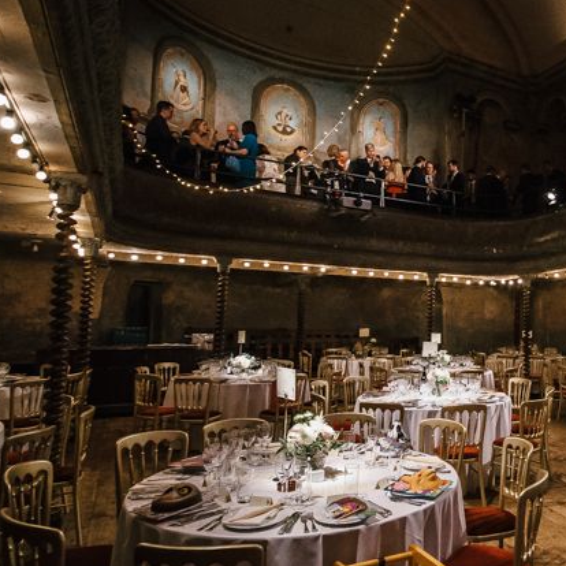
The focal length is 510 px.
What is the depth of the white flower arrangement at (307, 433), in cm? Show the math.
Edge pixels: (285, 436), (337, 436)
True size: about 30.6 cm
Size in pixels = 337 - 285 = 52 px
Depth = focal length * true size / size in pixels = 510 * 30.6 / 52 = 300.1 cm
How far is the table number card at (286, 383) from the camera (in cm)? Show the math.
Edge pixels: (286, 366), (285, 401)
True size: about 30.1 cm
Size in pixels = sqrt((286 - 285)^2 + (401 - 366)^2) = 35 px
Depth = focal length * true size / size in pixels = 510 * 30.1 / 35 = 438.6 cm
